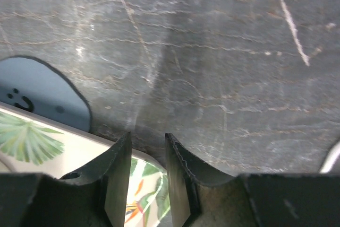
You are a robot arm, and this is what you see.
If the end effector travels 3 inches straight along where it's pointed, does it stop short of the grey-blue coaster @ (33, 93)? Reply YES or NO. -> NO.
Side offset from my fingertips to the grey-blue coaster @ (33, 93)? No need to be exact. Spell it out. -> Left three inches.
